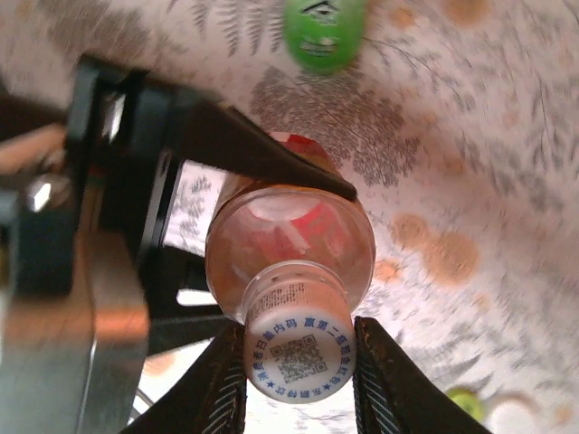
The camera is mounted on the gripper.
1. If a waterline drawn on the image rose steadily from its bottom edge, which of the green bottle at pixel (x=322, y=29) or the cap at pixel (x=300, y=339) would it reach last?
The green bottle
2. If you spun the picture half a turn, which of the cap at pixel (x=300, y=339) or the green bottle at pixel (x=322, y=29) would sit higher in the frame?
The cap
